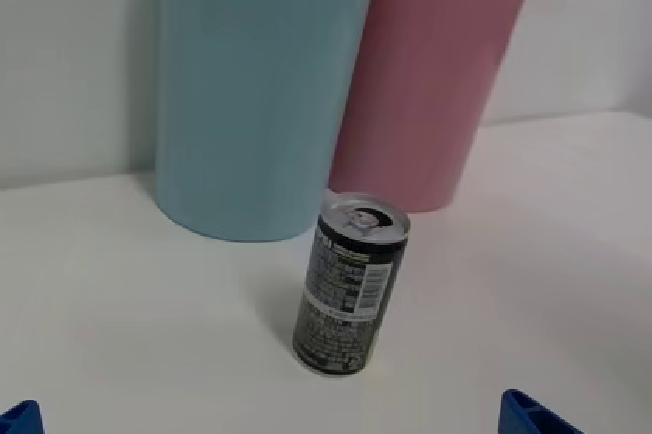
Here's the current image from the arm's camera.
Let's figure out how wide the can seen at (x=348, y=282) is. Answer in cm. About 5.0 centimetres, judging by the image.
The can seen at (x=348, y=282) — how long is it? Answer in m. Probably 0.112 metres.
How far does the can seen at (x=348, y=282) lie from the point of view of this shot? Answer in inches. 13.5 inches from the camera.
